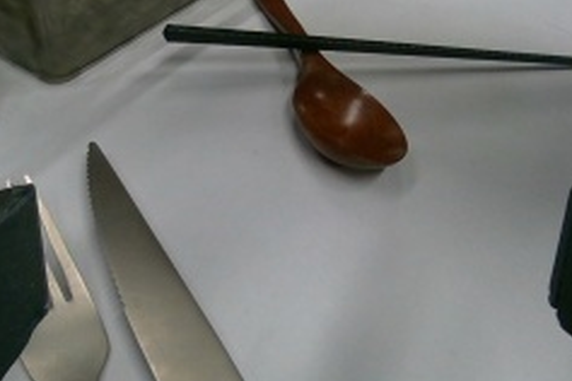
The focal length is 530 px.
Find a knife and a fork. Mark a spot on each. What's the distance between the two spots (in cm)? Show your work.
Knife: at (196, 372), depth ≈ 14.7 cm
Fork: at (63, 355), depth ≈ 14.8 cm
Difference in the image plane ≈ 3.8 cm
Depth difference = 14.8 - 14.7 = 0.1 cm
Straight-line distance = √(difference in the image plane² + depth difference²) = √(3.8² + 0.1²) = 3.8 cm
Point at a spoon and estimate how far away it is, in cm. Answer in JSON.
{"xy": [351, 129], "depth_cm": 20.7}
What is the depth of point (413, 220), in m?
0.199
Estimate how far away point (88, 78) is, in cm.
23.7
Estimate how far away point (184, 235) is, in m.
0.184
